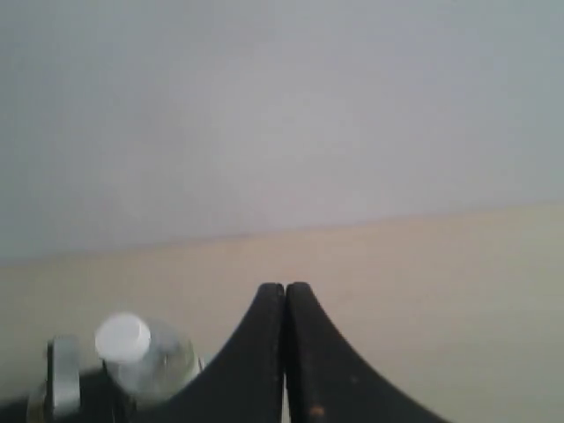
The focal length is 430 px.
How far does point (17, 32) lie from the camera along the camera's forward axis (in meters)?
0.498

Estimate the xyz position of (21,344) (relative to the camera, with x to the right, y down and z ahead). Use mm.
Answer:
(-382, 221, 645)

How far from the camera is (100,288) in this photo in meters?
0.700

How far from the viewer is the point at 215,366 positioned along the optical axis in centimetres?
7.7

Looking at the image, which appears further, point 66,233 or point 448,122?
point 66,233

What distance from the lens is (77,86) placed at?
54.1cm

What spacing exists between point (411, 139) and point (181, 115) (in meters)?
0.298

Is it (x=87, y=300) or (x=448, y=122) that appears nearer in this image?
(x=448, y=122)

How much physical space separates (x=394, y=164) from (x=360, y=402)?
21.90 inches

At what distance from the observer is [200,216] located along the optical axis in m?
0.703

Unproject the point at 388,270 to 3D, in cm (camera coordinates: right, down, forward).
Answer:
(15.1, 10.7, 61.2)

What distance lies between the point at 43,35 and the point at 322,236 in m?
0.458

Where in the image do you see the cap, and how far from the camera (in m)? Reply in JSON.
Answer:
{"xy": [124, 337], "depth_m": 0.343}

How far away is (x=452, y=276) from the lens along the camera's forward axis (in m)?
0.582

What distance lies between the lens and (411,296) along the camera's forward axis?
572 millimetres

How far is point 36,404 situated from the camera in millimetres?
419

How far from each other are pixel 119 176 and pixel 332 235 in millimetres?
335
